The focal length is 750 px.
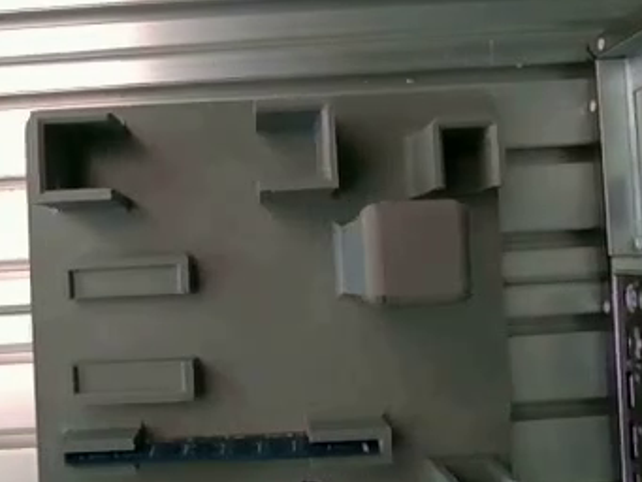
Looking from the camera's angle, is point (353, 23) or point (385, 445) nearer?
point (385, 445)

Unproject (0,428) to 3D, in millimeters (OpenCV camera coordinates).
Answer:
(-151, 88, 336)

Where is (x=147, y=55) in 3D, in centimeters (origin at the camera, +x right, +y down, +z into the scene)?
(-8.2, -8.8, 34.8)

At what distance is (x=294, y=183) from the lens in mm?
307

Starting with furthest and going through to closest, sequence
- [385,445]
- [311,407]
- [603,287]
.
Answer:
[603,287] > [311,407] > [385,445]

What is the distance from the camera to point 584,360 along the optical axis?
36.3 centimetres

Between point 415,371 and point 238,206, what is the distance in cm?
11.1

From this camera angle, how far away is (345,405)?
34.5 centimetres

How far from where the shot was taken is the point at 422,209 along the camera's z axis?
0.210 m

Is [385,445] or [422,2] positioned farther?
[422,2]

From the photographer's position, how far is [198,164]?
0.342 meters

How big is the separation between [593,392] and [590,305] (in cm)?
4.0

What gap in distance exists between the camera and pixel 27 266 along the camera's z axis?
1.122 feet

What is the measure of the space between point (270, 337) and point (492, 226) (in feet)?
0.376

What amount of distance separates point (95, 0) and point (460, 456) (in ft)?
0.897

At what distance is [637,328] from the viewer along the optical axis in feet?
1.103

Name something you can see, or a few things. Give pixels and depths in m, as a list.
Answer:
- grey fixture plate (204, 217): 0.341 m

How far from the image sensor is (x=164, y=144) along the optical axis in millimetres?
341
